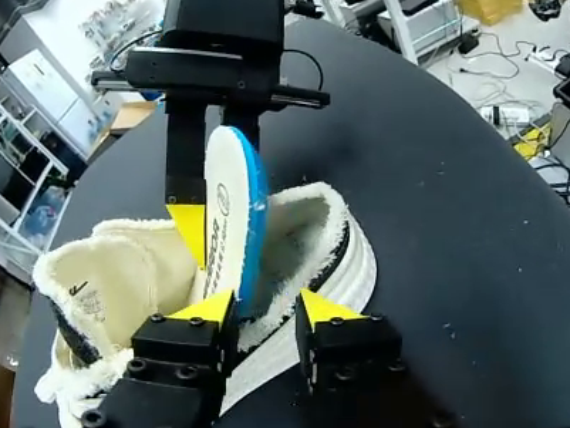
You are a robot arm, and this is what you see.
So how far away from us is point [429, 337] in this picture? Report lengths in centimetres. 12.9 cm
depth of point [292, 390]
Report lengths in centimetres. 14.7 cm
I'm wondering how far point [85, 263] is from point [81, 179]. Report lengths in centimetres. 65.8 cm
